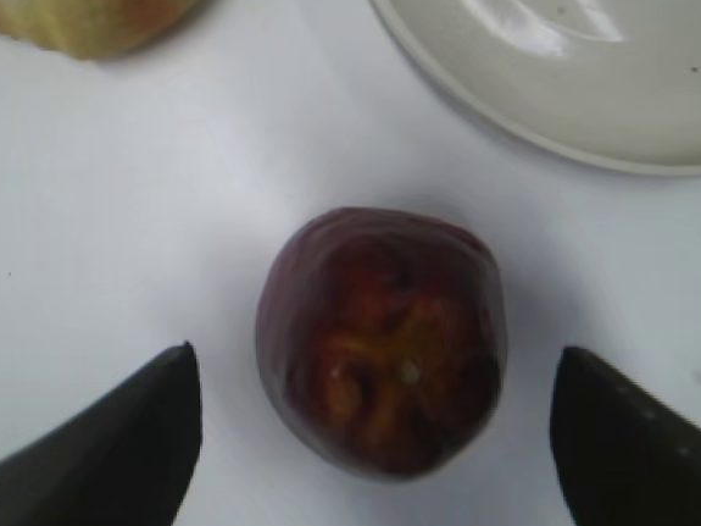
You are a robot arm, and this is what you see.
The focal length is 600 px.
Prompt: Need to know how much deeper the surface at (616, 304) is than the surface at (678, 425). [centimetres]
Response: Around 14 centimetres, I think.

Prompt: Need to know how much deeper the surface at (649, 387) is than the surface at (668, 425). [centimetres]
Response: Around 14 centimetres, I think.

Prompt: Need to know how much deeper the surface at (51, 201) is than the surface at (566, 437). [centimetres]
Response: Around 9 centimetres, I think.

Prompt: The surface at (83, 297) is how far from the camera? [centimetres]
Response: 21 centimetres.

